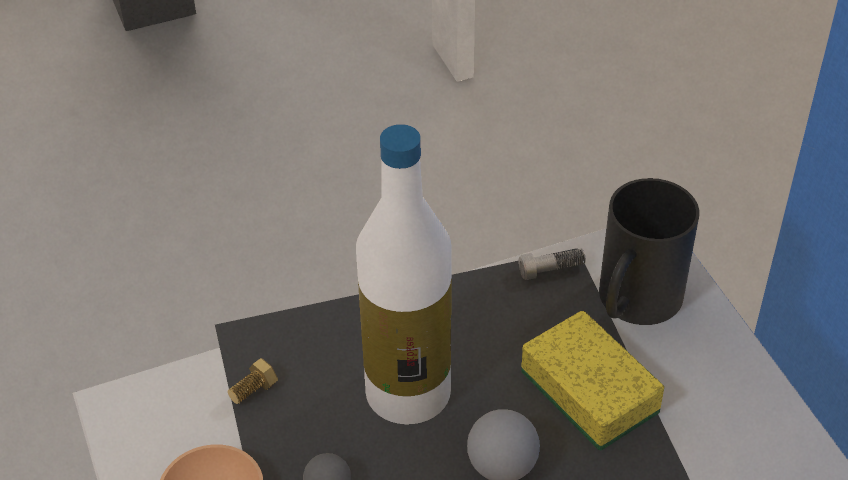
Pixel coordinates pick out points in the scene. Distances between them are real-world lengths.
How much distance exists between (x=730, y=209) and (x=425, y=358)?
4.915 ft

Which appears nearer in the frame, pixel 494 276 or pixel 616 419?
pixel 616 419

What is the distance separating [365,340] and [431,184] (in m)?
1.439

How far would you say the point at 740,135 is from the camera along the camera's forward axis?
8.729 ft

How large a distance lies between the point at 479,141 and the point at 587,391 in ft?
4.973

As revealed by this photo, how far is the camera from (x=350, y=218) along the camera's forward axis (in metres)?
2.516

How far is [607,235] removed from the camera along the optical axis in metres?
1.239

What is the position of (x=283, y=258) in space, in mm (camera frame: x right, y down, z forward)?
(-250, 33, 2448)

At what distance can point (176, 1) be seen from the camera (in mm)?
2902

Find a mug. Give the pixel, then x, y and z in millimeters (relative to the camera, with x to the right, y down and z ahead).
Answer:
(644,262), at (195, 20, 1216)

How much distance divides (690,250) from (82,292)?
1.438 m

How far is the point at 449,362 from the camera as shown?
3.879 ft

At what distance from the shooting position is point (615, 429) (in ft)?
3.836

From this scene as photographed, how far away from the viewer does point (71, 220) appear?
99.23 inches

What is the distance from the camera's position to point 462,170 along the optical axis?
260.1 centimetres

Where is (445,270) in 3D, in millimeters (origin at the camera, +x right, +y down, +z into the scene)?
(17, 24, 1086)

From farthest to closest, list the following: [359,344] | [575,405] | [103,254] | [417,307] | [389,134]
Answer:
[103,254]
[359,344]
[575,405]
[417,307]
[389,134]

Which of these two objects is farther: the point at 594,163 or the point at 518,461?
the point at 594,163
